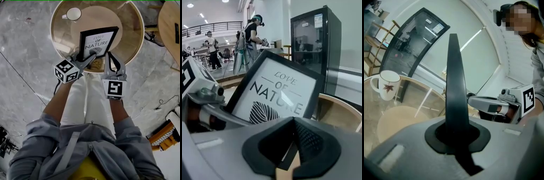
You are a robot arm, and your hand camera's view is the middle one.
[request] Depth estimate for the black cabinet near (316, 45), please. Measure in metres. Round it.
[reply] 0.47 metres
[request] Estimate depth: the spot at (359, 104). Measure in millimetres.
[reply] 613 millimetres
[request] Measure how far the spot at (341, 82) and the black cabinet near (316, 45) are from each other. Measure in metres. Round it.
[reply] 0.65 metres
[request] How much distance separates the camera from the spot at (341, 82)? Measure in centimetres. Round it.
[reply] 76 centimetres
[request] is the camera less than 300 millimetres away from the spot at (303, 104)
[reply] yes
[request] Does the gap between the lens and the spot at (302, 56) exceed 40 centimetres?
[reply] yes
